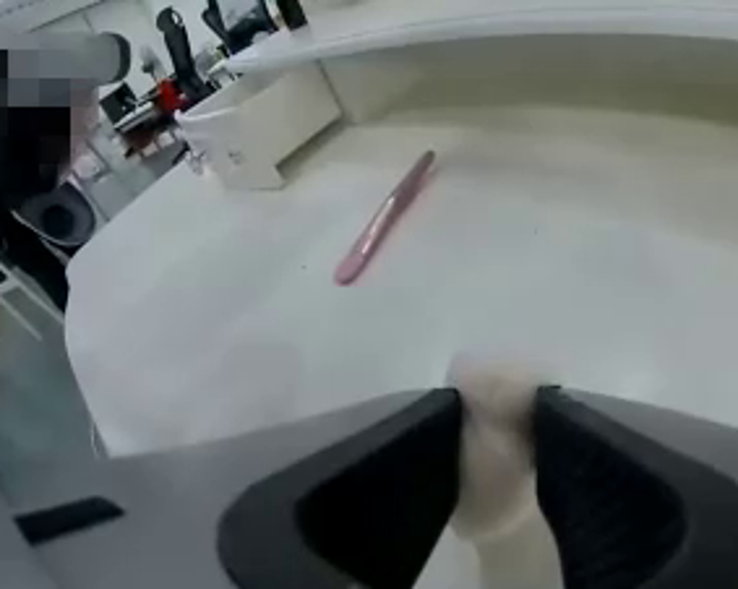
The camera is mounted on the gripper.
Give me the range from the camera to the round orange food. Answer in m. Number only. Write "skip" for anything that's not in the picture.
skip

Do you have the pink pencil in sight?
Yes.

What distance is the surface at (306, 366) from the camera at? Answer in m. Number only.
0.200

